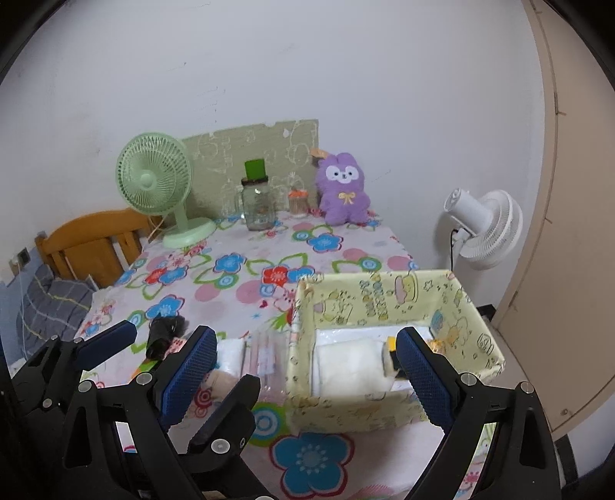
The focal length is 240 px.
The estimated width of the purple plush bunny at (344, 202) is 118 mm.
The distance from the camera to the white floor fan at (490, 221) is 565 mm.
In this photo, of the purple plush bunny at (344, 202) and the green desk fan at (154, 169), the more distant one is the purple plush bunny.
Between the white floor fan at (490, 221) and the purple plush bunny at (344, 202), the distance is 476 mm.
